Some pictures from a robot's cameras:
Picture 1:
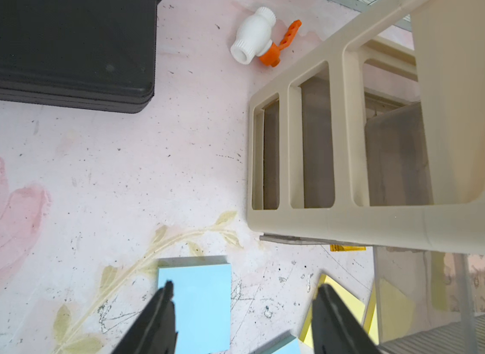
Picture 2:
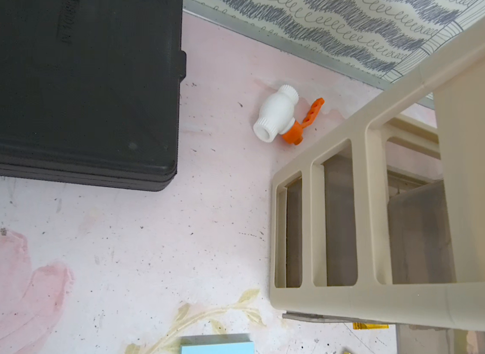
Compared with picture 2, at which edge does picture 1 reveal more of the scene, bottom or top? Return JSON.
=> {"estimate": "bottom"}
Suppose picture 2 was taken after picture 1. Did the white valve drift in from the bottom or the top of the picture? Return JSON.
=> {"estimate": "the top"}
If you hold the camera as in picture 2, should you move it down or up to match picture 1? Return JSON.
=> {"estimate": "down"}
